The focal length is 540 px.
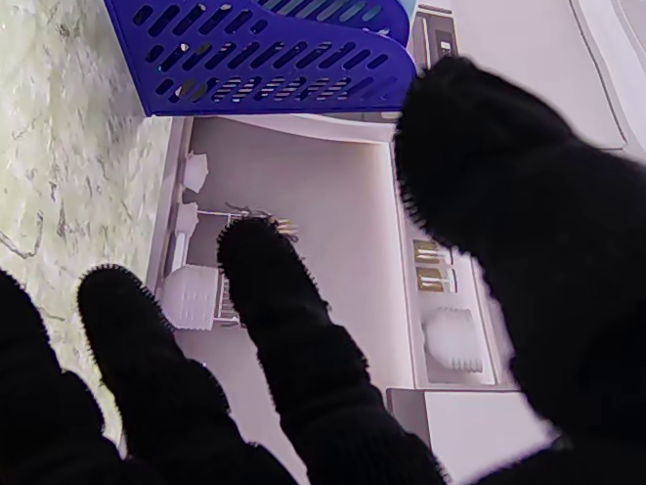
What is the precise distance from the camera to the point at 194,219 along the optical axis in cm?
84.8

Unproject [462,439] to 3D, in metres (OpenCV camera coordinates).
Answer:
(0.164, 0.235, 0.651)

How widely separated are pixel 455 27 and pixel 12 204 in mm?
1156

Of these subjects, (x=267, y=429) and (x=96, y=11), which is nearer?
(x=96, y=11)

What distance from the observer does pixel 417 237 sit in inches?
34.30

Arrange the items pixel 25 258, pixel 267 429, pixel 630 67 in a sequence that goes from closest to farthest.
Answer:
pixel 25 258 → pixel 267 429 → pixel 630 67

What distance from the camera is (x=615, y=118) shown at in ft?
3.63

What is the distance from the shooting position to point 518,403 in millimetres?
690

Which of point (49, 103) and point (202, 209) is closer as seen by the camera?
point (49, 103)

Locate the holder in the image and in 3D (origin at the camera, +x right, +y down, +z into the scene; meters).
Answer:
(247,31), at (-0.075, -0.207, 0.523)

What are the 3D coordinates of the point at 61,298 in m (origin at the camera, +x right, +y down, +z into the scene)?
(-0.195, 0.042, 0.381)

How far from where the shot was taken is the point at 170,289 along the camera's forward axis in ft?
2.46

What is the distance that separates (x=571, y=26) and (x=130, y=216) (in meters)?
1.17

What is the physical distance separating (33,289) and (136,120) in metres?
0.29

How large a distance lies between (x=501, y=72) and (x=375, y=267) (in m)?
0.61

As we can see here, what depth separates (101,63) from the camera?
1.524ft

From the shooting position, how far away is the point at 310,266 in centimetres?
81.1

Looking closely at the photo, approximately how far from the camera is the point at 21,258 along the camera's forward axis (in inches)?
12.72
